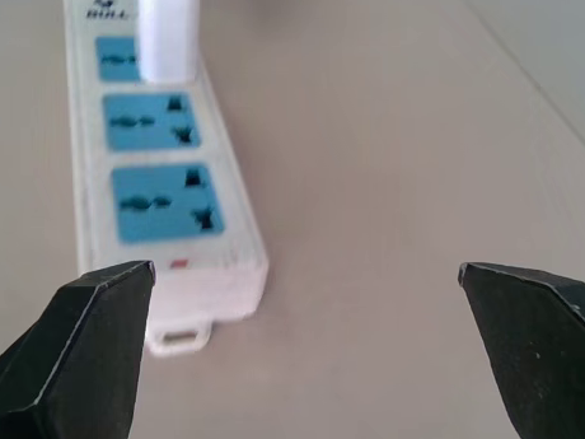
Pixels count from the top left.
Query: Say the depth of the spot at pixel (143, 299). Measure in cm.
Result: 10 centimeters
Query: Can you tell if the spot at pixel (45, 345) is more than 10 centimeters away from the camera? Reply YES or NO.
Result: NO
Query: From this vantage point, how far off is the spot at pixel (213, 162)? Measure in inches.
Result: 8 inches
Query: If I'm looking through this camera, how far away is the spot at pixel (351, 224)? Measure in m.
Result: 0.25 meters
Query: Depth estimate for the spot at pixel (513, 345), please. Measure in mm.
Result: 86 millimeters
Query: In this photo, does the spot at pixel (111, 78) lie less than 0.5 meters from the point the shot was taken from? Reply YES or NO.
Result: YES
